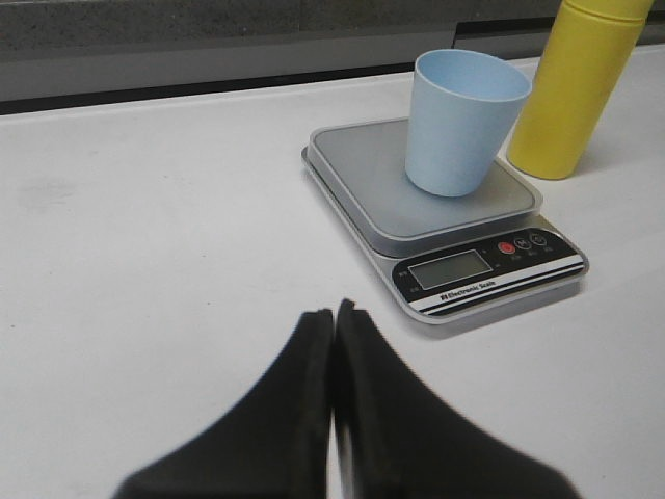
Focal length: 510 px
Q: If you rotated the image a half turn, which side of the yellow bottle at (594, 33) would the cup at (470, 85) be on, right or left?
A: right
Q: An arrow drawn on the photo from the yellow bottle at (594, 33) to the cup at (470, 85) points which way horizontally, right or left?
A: left
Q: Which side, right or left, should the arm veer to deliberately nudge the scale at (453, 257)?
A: right
